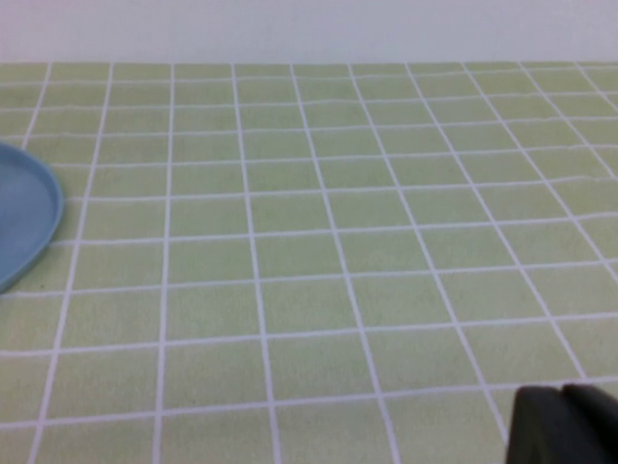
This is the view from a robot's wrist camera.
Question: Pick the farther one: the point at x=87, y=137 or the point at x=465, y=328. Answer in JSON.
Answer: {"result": "point at x=87, y=137"}

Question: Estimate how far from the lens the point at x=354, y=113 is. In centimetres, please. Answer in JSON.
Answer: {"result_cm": 51.6}

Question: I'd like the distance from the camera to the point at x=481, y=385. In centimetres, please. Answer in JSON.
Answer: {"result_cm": 31.6}

